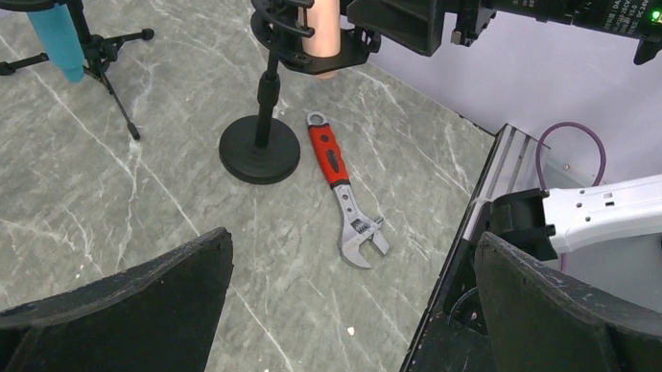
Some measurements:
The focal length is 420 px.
Which arrow key, left or right, moves a cursor on this image from the microphone located at x=50, y=21 toward the wrench located at x=361, y=229? Right.
Suppose something hits the wrench located at x=361, y=229 on the side next to the microphone located at x=50, y=21. Does the wrench located at x=361, y=229 move left or right in the image? Right.
